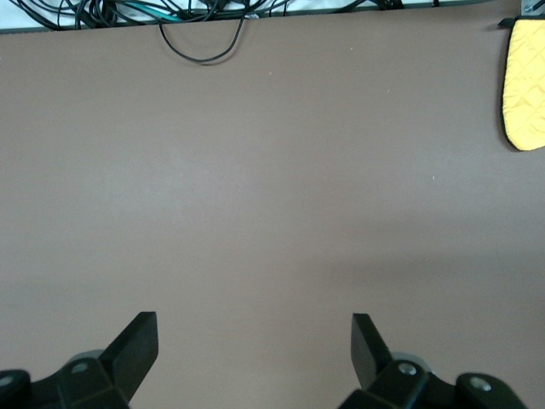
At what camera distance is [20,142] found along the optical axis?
634mm

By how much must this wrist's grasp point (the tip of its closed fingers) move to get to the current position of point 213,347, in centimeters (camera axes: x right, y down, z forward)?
(-10.8, 20.3, 46.3)

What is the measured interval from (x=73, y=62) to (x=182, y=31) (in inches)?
8.62

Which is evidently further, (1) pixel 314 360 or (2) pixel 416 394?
(1) pixel 314 360

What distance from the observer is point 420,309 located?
0.610 metres

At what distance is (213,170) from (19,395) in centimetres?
54.0

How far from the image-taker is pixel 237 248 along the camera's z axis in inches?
24.44

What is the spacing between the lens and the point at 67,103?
2.065 feet

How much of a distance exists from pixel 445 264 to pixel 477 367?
0.661ft

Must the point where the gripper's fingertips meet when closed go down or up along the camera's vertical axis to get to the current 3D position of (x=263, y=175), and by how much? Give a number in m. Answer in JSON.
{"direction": "up", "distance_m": 0.122}

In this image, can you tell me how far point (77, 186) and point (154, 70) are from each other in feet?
0.877

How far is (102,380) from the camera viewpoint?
102 mm

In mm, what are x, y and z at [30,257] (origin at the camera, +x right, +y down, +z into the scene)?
(-478, 97, 638)

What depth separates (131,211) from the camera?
0.628m

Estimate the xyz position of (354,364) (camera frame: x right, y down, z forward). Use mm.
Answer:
(35, 69, 145)

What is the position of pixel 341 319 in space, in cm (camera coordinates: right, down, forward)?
(12.3, 20.7, 61.6)

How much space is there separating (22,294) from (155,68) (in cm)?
50.9

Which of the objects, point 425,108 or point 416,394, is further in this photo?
point 425,108

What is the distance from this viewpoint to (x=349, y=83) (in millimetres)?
607

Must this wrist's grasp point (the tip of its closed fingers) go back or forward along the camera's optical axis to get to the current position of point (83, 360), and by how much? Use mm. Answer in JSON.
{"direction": "back", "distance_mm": 53}

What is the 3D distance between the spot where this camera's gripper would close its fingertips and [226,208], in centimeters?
46.7

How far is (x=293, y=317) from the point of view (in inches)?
24.38

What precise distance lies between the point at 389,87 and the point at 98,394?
0.638 meters

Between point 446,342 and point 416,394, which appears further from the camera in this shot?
point 446,342

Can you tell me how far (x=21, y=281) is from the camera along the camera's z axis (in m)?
0.639
